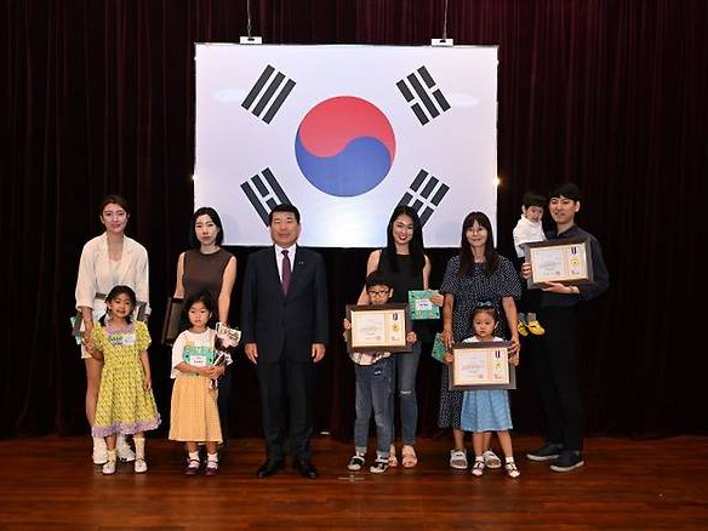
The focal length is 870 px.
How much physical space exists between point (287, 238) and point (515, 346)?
1355 mm

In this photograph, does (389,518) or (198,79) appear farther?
(198,79)

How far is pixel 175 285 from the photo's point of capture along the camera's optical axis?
5.65m

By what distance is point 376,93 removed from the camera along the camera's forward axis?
551 cm

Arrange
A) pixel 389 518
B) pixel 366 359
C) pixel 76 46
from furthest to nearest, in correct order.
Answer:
1. pixel 76 46
2. pixel 366 359
3. pixel 389 518

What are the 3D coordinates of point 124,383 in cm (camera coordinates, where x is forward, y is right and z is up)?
(466, -123, -63)

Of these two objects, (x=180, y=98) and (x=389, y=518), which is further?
(x=180, y=98)

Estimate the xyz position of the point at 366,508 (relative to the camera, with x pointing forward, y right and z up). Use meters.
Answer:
(4.04, 0.06, -1.13)

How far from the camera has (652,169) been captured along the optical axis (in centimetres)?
573

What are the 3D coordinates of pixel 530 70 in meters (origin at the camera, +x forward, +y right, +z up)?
(5.71, 1.15, 1.27)

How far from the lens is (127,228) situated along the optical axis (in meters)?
5.60

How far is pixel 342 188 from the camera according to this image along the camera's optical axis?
18.1 feet

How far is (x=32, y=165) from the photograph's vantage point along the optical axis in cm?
556

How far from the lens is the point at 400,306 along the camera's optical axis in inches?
182

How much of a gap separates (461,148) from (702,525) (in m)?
2.64

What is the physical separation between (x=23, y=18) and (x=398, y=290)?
118 inches

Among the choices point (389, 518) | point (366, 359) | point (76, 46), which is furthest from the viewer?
point (76, 46)

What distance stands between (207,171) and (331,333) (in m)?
1.31

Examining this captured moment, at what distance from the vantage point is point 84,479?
4.51 meters

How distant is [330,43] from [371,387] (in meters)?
2.27

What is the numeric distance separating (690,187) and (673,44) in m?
0.95

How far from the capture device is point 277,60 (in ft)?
18.0

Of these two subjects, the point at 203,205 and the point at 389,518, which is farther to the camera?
the point at 203,205
